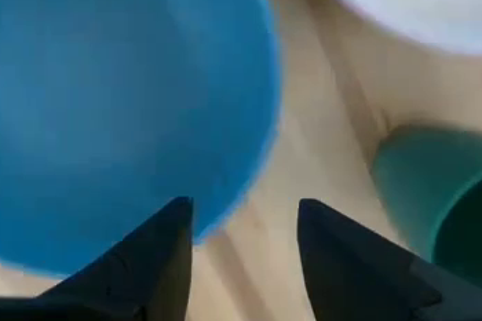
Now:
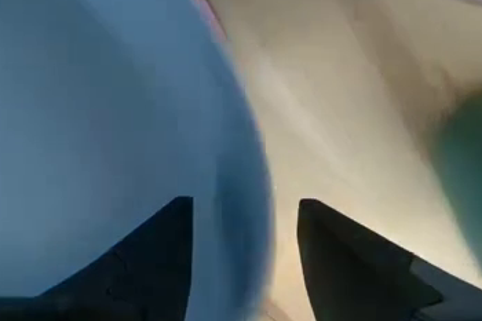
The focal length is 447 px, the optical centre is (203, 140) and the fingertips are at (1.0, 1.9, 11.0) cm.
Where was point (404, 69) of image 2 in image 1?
[359, 106]
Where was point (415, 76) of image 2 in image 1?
[365, 112]
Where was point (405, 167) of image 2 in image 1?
[355, 174]
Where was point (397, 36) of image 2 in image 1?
[355, 83]
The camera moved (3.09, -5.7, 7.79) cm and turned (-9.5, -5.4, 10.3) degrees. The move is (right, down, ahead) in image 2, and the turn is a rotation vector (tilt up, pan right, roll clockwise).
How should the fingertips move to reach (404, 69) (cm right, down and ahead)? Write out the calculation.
Match in image 1: (359, 106)
Lens distortion: small
Without the rotation = (359, 106) rotated by (9.5, 5.4, -10.3) degrees = (398, -6)
Parallax in y = -6 − 69 = -75 px
Pixels from centre = -6 − 140 = -146 px
Depth = (focal length × move down − pixels from centre × move ahead) / parallax = (447 × (-5.7) − (-146) × 7.79) / (-75) = (-2547.9 − (-1137.34)) / (-75) = -1410.56 / (-75) = 18.8 cm
Right of the camera = (x − centre x) × depth / focal length = (404 − 203) × 18.8 / 447 = 8.5 cm
Down from the camera = (y − centre y) × depth / focal length = (69 − 140) × 18.8 / 447 = -3.0 cm
Offset = (right, down, depth) − fingertips = (8.5, -3.0, 18.8) − (1.0, 1.9, 11.0) = (7.5, -4.9, 7.8) cm
Would the fingertips close on that exact spot? no
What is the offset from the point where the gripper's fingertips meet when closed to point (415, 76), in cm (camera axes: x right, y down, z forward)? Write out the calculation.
Match in image 1: (365, 112)
Lens distortion: small
Without the rotation = (365, 112) rotated by (9.5, 5.4, -10.3) degrees = (405, -1)
Parallax in y = -1 − 76 = -77 px
Pixels from centre = -1 − 140 = -141 px
Depth = (focal length × move down − pixels from centre × move ahead) / parallax = (447 × (-5.7) − (-141) × 7.79) / (-77) = (-2547.9 − (-1098.39)) / (-77) = -1449.51 / (-77) = 18.8 cm
Right of the camera = (x − centre x) × depth / focal length = (415 − 203) × 18.8 / 447 = 8.9 cm
Down from the camera = (y − centre y) × depth / focal length = (76 − 140) × 18.8 / 447 = -2.7 cm
Offset = (right, down, depth) − fingertips = (8.9, -2.7, 18.8) − (1.0, 1.9, 11.0) = (7.9, -4.6, 7.8) cm
Would the fingertips close on that exact spot? no
